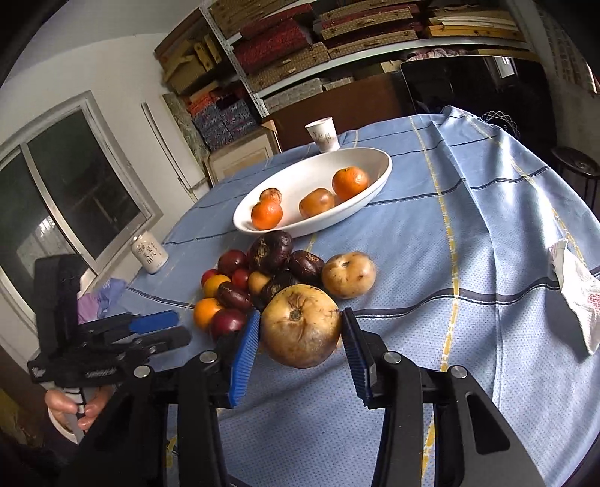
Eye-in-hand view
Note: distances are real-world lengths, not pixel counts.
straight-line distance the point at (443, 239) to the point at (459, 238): 16mm
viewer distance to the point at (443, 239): 189mm
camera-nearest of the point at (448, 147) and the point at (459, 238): the point at (459, 238)
